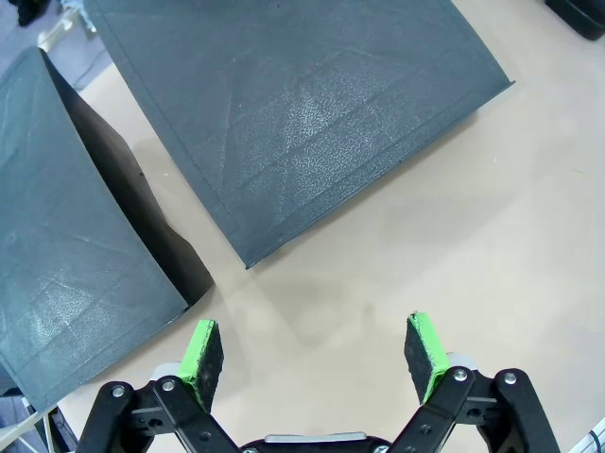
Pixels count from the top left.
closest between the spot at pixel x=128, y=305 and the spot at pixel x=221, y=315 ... the spot at pixel x=128, y=305
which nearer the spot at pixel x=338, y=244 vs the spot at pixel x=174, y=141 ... the spot at pixel x=174, y=141
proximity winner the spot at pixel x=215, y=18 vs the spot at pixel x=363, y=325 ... the spot at pixel x=215, y=18
